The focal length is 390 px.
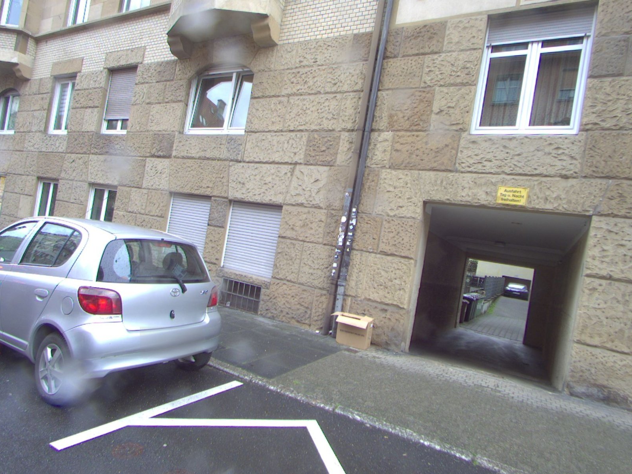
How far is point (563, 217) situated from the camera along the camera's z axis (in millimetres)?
5783

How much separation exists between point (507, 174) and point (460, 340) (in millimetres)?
6945

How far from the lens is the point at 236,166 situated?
8201mm

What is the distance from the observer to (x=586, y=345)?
16.7ft

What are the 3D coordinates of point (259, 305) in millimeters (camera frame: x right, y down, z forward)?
(-1107, 1305, 7591)

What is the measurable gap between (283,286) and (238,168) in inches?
103

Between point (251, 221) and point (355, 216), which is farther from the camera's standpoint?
point (251, 221)

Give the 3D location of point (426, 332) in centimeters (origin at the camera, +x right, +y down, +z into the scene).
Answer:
(292, 244, 1039)

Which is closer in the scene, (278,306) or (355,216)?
(355,216)

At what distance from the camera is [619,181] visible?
5116 mm

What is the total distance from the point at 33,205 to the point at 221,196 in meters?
8.04

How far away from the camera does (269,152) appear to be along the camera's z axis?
7.87 m

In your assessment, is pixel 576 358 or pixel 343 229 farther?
pixel 343 229

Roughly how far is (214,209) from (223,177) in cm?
68

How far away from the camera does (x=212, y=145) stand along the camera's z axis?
28.1ft

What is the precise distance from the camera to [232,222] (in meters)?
8.26

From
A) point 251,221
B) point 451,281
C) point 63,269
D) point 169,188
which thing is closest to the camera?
point 63,269

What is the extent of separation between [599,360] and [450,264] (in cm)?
723

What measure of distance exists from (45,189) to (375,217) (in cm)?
1152

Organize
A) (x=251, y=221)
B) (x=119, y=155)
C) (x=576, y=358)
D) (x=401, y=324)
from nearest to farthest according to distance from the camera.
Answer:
(x=576, y=358) → (x=401, y=324) → (x=251, y=221) → (x=119, y=155)

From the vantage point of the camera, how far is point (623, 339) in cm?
492

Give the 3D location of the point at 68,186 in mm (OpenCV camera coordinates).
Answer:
(-7294, -1431, 11270)

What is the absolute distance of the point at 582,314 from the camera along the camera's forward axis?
5.14 m
